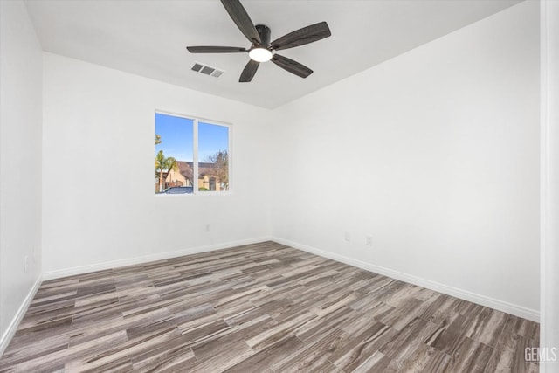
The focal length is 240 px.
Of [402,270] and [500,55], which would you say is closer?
[500,55]

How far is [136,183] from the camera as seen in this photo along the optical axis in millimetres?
3521

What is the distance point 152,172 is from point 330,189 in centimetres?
272

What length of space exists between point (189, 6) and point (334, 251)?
3.46m

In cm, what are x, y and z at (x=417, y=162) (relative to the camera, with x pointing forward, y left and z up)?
(281, -158, 27)

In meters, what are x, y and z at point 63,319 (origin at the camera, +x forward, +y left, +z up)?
(2.09, 1.85, -1.14)

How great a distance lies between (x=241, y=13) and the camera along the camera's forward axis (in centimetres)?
183

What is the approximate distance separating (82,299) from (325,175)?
11.0 feet

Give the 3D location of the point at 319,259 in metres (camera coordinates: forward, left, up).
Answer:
(3.78, -0.62, -1.12)

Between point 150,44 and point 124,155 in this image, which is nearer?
point 150,44

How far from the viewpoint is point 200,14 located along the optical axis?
7.50 ft

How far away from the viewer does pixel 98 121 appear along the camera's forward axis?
3.24m

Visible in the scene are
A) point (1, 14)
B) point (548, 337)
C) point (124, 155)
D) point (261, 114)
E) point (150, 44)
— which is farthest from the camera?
point (261, 114)

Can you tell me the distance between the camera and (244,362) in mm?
1600

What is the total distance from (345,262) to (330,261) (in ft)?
0.71

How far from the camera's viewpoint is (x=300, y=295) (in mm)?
2525

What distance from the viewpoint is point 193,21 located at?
2383 mm

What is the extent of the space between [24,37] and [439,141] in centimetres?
413

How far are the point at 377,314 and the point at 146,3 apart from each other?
11.3 ft

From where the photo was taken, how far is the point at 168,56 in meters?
3.01

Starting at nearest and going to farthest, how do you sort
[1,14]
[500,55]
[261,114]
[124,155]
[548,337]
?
[548,337] < [1,14] < [500,55] < [124,155] < [261,114]

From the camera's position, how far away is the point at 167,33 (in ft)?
8.43
